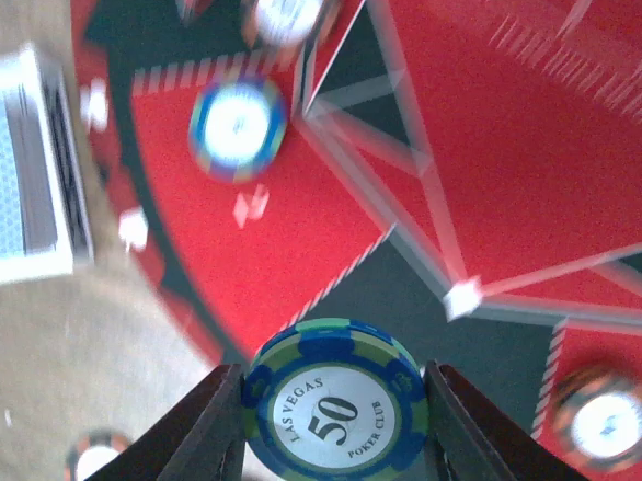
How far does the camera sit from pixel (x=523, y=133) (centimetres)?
18.3

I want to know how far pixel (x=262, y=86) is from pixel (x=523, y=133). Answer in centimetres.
11.3

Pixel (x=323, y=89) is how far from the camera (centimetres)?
18.7

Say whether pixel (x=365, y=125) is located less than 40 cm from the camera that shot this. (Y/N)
Y

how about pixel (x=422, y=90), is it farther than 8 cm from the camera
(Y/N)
Y

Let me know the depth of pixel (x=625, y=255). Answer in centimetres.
18.4

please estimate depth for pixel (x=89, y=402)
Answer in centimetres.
21.0

